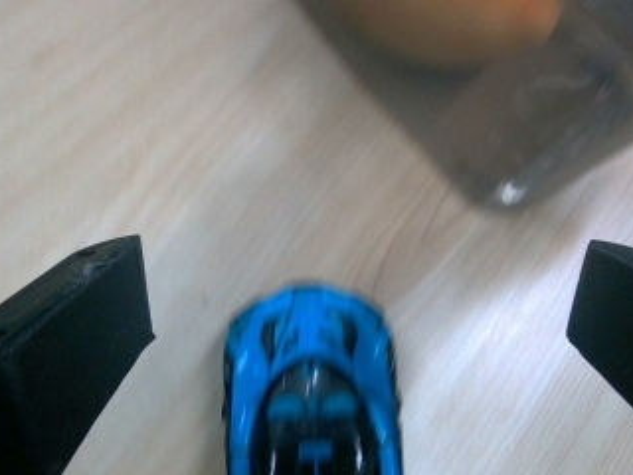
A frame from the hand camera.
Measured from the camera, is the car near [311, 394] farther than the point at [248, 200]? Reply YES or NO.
NO.

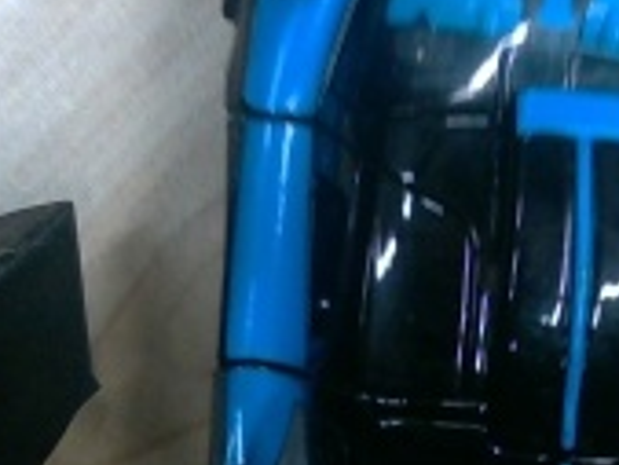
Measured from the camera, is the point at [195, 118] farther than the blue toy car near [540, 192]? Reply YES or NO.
YES.

